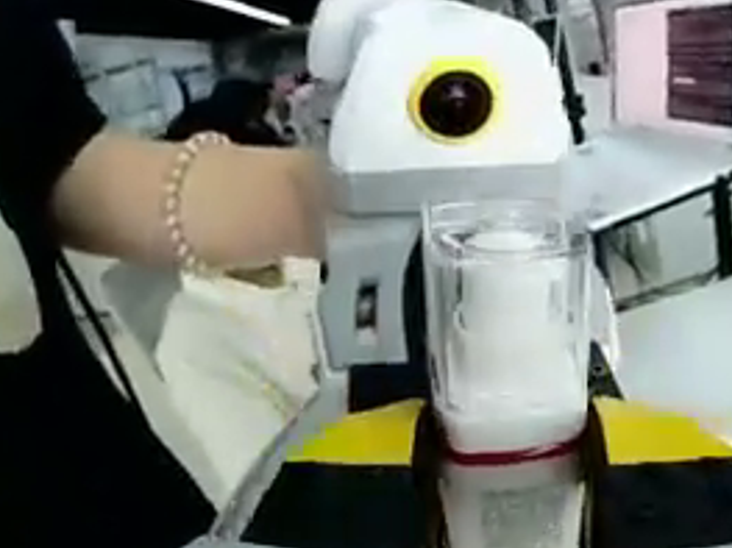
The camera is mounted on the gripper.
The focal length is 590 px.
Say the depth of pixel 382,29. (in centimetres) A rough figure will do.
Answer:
Roughly 16 centimetres
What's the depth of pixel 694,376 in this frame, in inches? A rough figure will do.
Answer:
Roughly 20 inches
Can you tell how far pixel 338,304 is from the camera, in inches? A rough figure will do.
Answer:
Roughly 7 inches
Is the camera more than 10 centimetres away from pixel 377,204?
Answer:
Yes
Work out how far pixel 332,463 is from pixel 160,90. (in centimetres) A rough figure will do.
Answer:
Roughly 553 centimetres
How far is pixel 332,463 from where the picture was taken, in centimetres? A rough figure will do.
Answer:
Roughly 10 centimetres
